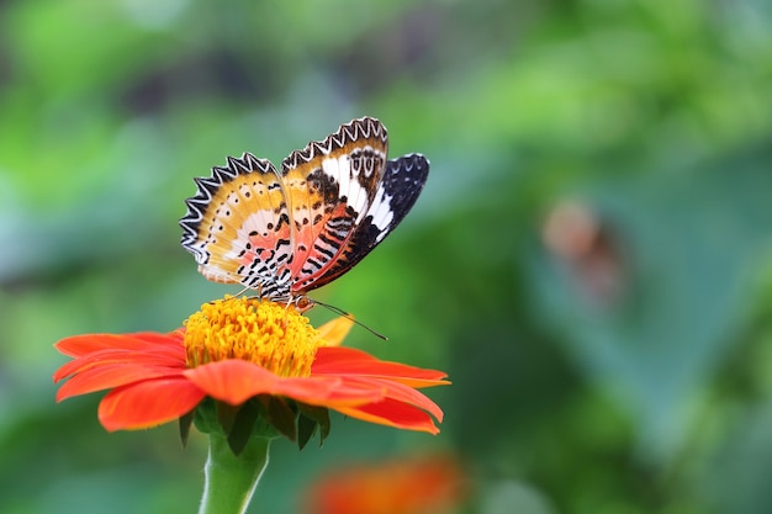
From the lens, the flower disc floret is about 28.7 centimeters away.
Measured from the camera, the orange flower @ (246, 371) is 25.6 centimeters away.
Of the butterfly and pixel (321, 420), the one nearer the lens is pixel (321, 420).
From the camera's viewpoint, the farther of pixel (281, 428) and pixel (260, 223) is pixel (260, 223).
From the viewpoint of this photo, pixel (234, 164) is 30.6 centimeters away.
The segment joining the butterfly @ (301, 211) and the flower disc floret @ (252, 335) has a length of 3.7 centimeters.
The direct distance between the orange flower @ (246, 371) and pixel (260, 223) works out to 6.3 centimeters.
